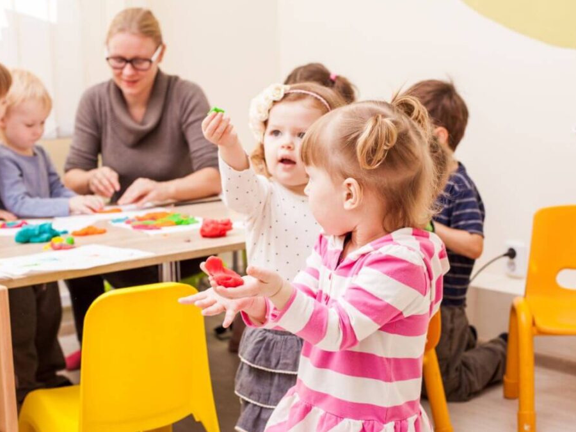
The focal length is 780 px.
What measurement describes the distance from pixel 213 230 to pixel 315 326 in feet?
3.70

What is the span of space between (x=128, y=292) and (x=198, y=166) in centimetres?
138

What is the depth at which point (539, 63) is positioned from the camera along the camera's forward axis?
306cm

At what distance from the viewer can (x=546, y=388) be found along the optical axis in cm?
287

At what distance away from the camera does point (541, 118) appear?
3085mm

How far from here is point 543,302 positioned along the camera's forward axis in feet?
8.66

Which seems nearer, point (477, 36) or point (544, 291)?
point (544, 291)

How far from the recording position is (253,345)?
1.90 m

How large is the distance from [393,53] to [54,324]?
190cm

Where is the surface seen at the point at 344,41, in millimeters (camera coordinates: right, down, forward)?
(273, -850, 3821)

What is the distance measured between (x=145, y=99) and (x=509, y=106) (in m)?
1.46

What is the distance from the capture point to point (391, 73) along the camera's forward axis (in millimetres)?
3593

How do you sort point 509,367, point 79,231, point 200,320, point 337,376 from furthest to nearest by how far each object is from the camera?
point 509,367
point 79,231
point 200,320
point 337,376

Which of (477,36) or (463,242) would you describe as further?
(477,36)

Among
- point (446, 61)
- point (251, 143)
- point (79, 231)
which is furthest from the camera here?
point (251, 143)

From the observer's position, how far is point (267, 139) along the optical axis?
1.88 meters

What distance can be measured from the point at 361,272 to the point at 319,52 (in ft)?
9.43

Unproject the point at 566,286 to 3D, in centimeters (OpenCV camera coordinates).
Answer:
(109, 28, 309)

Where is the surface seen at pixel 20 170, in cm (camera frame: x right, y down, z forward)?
(-97, -17, 282)

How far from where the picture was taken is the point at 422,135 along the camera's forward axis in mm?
1314

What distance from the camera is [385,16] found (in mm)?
3612

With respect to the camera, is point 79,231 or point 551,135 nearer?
point 79,231

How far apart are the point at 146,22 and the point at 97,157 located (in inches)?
23.4
